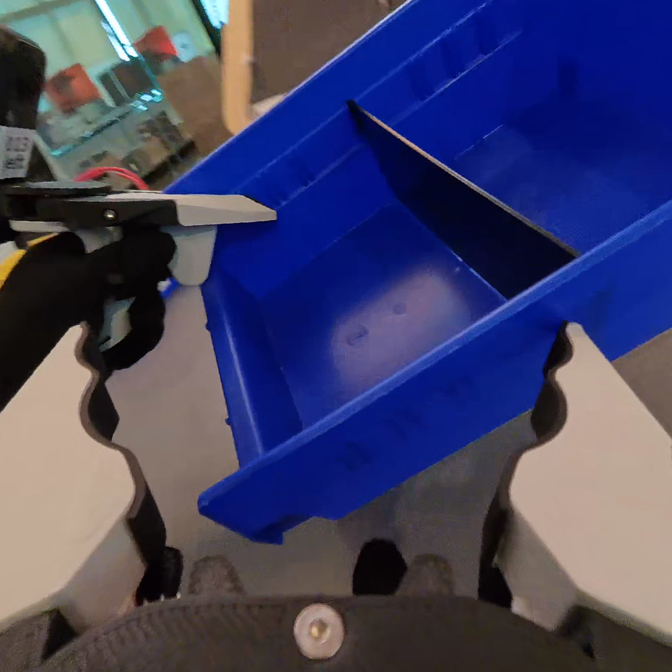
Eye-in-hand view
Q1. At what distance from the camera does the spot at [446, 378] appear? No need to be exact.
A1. 13 cm

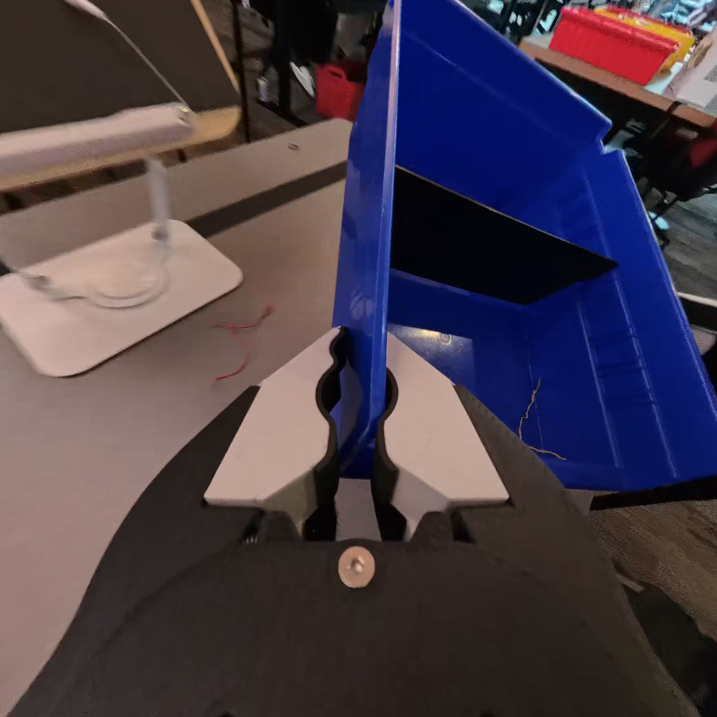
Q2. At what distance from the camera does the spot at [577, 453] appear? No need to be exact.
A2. 22 cm

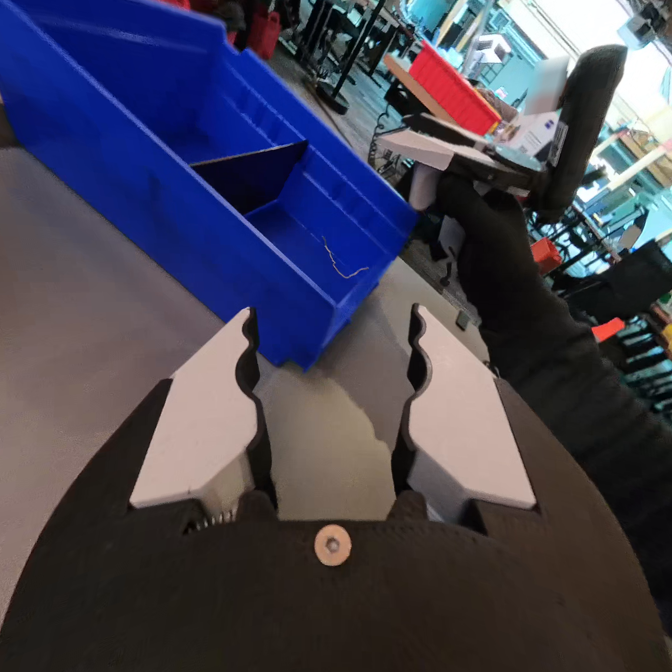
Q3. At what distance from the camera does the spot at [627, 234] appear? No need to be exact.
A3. 340 cm

